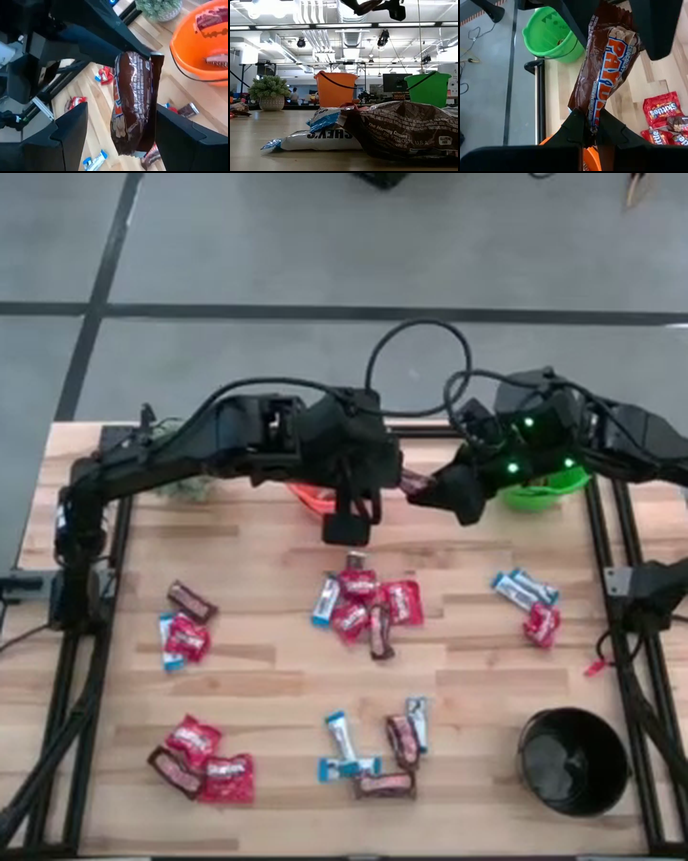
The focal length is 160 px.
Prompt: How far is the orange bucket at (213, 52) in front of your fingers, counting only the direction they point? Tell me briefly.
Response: Still 11.5 inches.

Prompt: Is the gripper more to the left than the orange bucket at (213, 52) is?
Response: Yes

